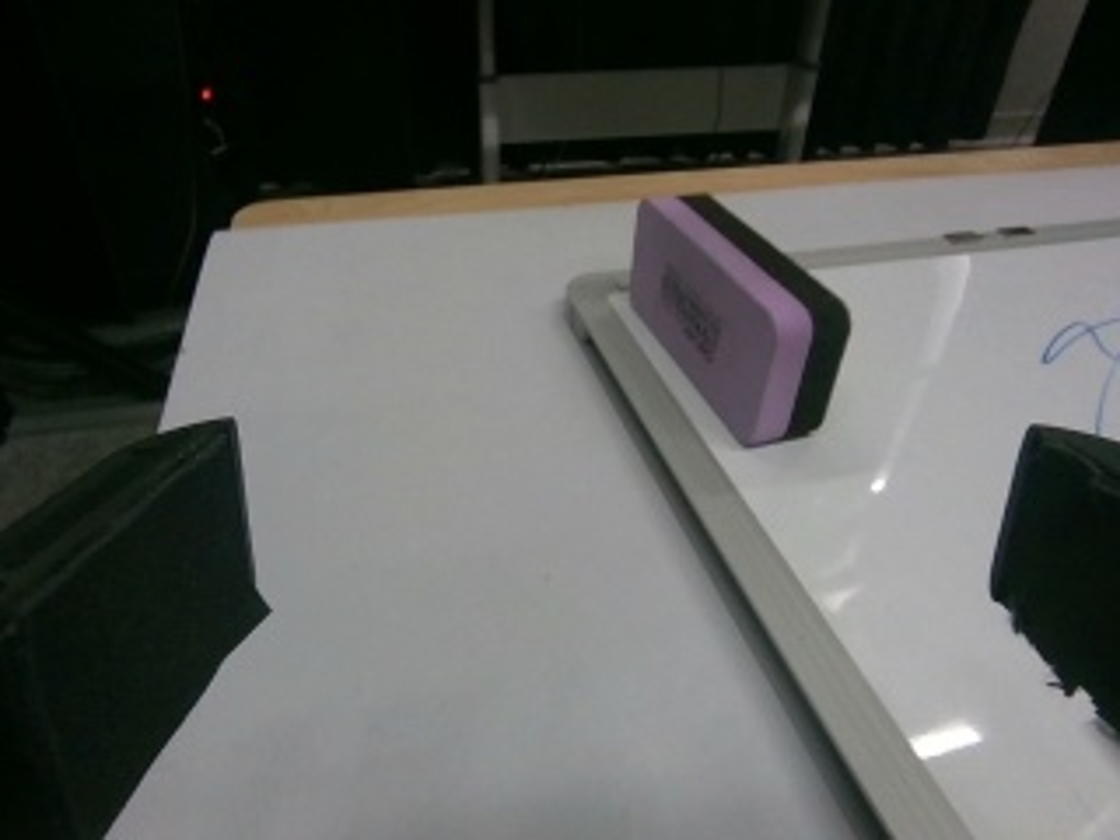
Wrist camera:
For the purple-backed eraser, the width is 6 centimetres.
The purple-backed eraser is at a depth of 25 centimetres.
